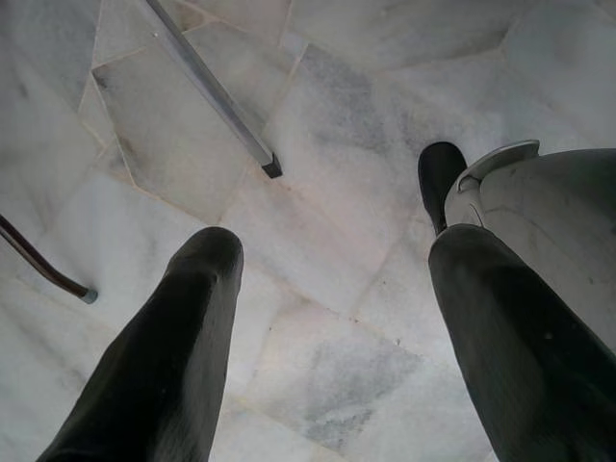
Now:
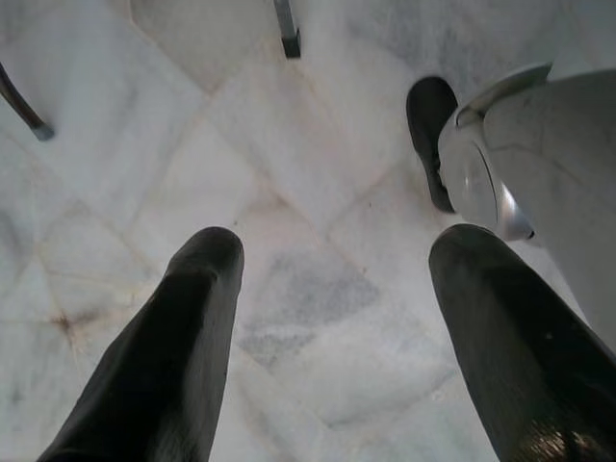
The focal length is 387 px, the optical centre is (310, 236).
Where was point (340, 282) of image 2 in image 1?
[379, 357]
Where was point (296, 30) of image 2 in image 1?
[271, 154]
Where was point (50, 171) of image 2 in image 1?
[103, 326]
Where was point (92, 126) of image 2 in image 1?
[127, 280]
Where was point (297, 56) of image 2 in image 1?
[280, 174]
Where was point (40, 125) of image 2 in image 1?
[86, 292]
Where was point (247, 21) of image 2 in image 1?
[229, 159]
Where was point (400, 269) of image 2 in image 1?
[431, 331]
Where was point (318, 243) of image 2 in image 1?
[348, 327]
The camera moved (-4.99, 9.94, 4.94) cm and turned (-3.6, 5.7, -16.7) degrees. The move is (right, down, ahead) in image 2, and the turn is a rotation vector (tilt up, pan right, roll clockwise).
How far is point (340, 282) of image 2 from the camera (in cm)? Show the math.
In image 1: (379, 357)
Lens distortion: small
Without the rotation = (379, 357) rotated by (3.6, -5.7, 16.7) degrees = (306, 339)
Parallax in y = 339 - 282 = 57 px
Pixels from centre = 339 - 236 = 103 px
Depth = (focal length × move down - pixels from centre × move ahead) / parallax = (387 × 9.94 - 103 × 4.94) / 57 = (3846.78 - 508.82) / 57 = 3337.96 / 57 = 58.6 cm
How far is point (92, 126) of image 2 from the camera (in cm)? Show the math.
In image 1: (127, 280)
Lens distortion: small
Without the rotation = (127, 280) rotated by (3.6, -5.7, 16.7) degrees = (76, 195)
Parallax in y = 195 - 126 = 69 px
Pixels from centre = 195 - 236 = -41 px
Depth = (focal length × move down - pixels from centre × move ahead) / parallax = (387 × 9.94 - (-41) × 4.94) / 69 = (3846.78 - (-202.54)) / 69 = 4049.32 / 69 = 58.7 cm
